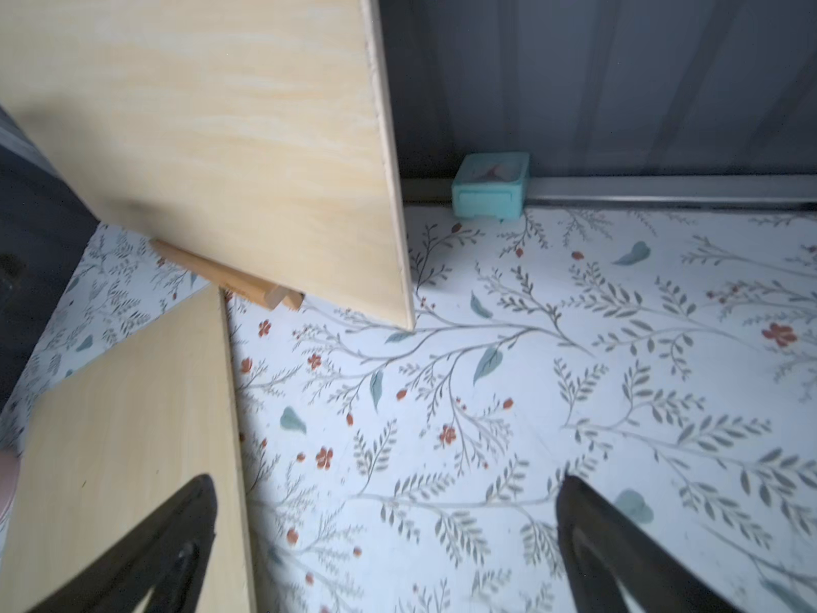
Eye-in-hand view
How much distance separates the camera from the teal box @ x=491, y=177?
29.6 cm.
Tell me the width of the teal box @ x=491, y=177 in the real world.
6.0 cm.
